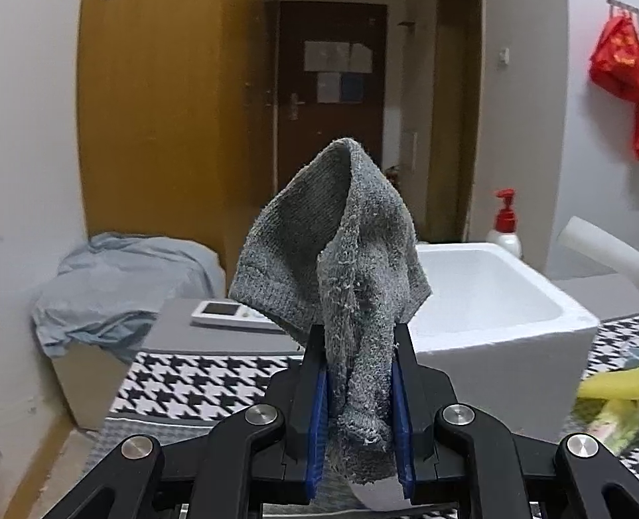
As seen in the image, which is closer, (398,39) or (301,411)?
(301,411)

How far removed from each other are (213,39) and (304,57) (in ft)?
8.50

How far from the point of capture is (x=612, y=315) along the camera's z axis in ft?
1.74

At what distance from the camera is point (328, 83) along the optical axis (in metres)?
3.64

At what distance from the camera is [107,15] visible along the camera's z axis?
1.16 meters

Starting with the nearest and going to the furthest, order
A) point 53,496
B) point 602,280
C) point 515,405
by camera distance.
point 515,405 < point 602,280 < point 53,496

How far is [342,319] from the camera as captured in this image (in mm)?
100

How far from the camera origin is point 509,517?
0.168 feet

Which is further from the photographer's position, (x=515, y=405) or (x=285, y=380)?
(x=515, y=405)

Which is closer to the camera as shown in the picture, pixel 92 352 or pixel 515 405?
pixel 515 405

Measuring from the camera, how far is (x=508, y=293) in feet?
1.08

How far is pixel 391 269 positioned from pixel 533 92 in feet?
5.80

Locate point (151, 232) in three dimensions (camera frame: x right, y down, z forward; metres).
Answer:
(-0.649, -0.093, 1.482)

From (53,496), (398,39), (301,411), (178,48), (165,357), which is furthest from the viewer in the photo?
(398,39)

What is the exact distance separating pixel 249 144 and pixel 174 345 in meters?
1.81

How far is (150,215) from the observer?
1456mm

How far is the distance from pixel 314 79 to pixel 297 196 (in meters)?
3.89

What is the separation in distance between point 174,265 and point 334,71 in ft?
9.76

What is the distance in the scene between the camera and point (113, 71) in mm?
1244

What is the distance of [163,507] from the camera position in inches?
2.65

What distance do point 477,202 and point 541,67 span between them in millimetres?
902

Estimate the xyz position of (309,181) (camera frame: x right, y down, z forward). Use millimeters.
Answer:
(-3, -21, 110)

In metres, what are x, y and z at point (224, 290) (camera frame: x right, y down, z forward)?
(-0.358, 0.120, 1.512)
